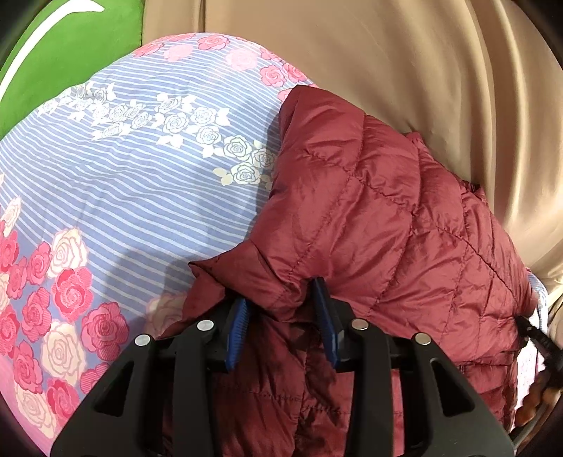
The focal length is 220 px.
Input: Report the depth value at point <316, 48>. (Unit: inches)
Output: 7.8 in
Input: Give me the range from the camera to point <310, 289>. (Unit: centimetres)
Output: 10.6 cm
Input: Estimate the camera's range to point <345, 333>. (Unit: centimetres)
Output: 7.3 cm
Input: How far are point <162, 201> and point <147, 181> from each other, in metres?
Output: 0.023 m
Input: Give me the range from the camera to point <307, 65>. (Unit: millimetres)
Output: 219 mm
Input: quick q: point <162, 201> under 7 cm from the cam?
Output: nope
